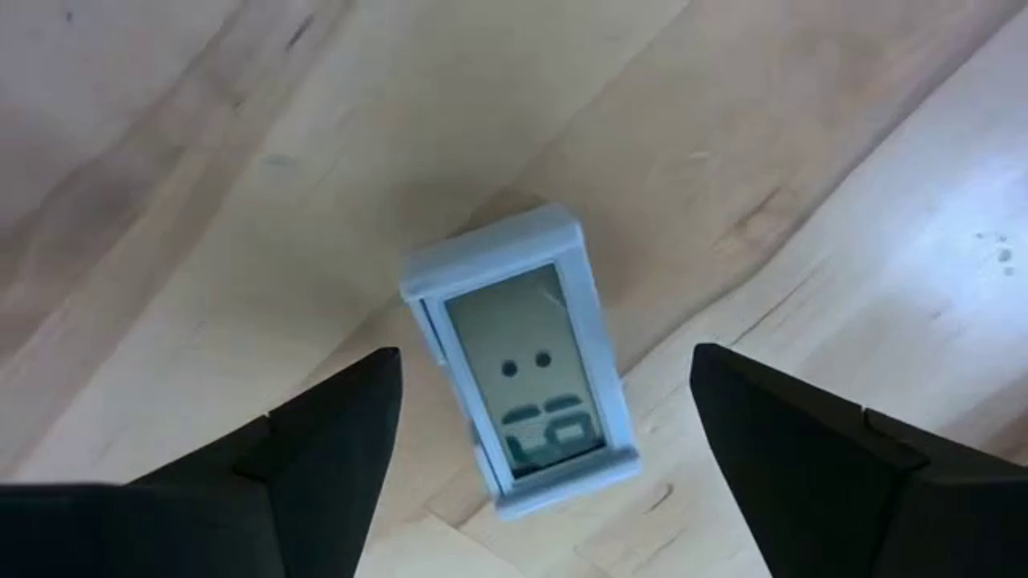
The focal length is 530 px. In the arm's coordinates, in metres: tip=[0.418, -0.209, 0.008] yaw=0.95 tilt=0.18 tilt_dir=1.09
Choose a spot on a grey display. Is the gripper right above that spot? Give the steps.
Grey display: at (522, 362)
Where the gripper would land: (561, 374)
Error right in the image ≈ -0.008 m
Error up in the image ≈ 0.005 m
Image right, in the arm's axes = (cos(yaw), sin(yaw)) = (cos(0.95), sin(0.95)) = (0.582, 0.813)
Image up, in the arm's axes = (-sin(yaw), cos(yaw)) = (-0.813, 0.582)
Move = error right × image right + error up × image up = -0.008 × (0.582, 0.813) + 0.005 × (-0.813, 0.582) = (-0.009, -0.004) m
Goal = tip + move = (0.418, -0.209) + (-0.009, -0.004) = (0.409, -0.213) m
Distance to move = √((-0.009)² + (-0.004)²) = 0.010 m
Lined up (within 0.02 m)? 0.010 < 0.02, so yes
